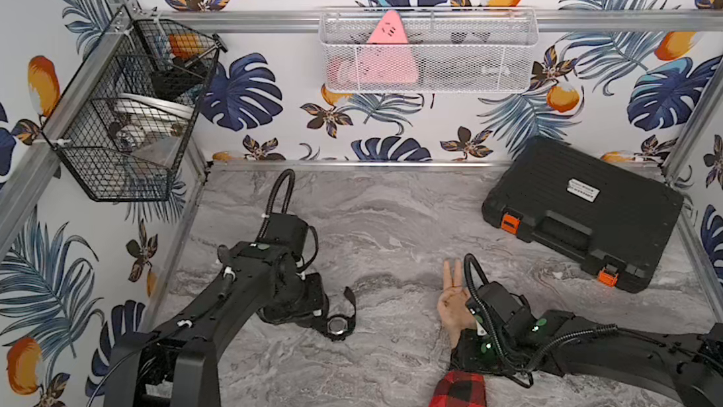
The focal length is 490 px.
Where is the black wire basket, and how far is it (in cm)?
(118, 130), 85.8 cm
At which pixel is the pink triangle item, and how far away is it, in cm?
(388, 51), 93.8 cm
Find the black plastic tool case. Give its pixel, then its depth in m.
(608, 216), 1.088 m
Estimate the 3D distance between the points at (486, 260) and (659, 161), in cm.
57.7
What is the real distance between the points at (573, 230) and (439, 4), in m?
0.53
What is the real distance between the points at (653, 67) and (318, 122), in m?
0.76
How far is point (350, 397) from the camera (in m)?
0.88
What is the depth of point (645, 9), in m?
0.96
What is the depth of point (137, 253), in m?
1.01
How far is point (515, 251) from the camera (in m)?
1.08
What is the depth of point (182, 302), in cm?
100.6
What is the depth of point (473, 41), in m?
1.04
